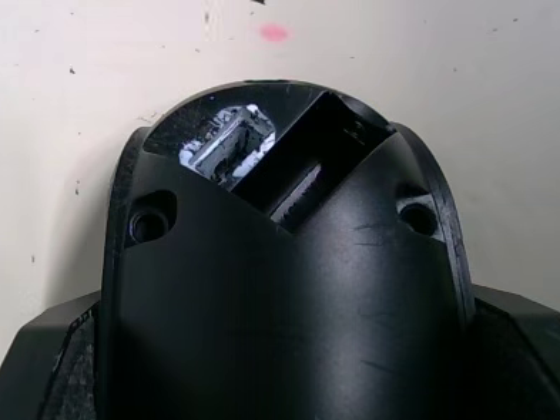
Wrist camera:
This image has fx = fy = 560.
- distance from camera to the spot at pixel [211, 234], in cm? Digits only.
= 8.3
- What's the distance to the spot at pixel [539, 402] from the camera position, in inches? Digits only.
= 2.6
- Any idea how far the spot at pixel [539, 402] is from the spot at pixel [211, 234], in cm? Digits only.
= 4.7
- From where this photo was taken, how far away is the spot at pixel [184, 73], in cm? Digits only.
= 12.8
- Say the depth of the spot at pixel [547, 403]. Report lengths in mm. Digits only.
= 65
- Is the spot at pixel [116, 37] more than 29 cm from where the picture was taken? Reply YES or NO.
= NO.
